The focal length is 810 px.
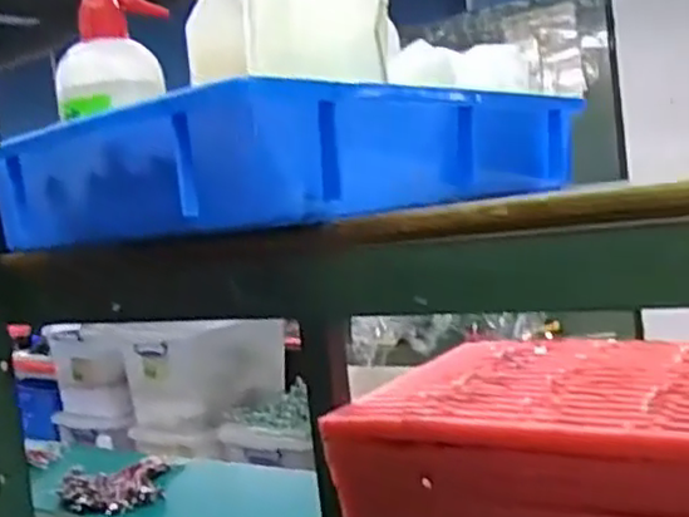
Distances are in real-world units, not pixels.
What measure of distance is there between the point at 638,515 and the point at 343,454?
323mm

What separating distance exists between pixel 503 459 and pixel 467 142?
421mm

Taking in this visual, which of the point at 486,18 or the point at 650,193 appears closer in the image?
the point at 650,193

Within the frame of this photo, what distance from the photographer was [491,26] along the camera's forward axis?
96.99 inches

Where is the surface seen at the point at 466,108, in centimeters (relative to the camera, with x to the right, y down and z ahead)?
(8.2, -10.1, 54.7)

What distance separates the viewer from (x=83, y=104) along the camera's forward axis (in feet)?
1.87

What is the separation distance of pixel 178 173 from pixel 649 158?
79.38 inches

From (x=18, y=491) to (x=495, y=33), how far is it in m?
2.15

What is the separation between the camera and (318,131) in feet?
1.46

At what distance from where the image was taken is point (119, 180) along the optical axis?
479 millimetres

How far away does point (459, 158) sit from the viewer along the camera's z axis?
1.822ft

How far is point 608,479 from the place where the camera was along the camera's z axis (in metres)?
0.79

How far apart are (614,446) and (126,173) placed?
54.8 cm

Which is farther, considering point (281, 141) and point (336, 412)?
point (336, 412)

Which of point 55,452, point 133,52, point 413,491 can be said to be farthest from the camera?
point 55,452

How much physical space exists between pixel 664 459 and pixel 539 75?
6.105 feet

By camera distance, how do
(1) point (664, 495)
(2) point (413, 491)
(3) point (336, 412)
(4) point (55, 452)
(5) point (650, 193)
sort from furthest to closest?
1. (4) point (55, 452)
2. (3) point (336, 412)
3. (2) point (413, 491)
4. (1) point (664, 495)
5. (5) point (650, 193)

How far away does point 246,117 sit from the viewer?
16.52 inches

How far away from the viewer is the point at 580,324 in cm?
247.6

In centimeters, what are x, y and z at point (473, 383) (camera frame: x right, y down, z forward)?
(16.0, 15.5, 100.8)

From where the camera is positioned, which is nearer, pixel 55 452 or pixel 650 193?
pixel 650 193

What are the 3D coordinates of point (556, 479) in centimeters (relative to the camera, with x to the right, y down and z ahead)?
(21.3, 22.2, 81.5)

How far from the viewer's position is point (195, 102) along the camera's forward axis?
42.6 cm
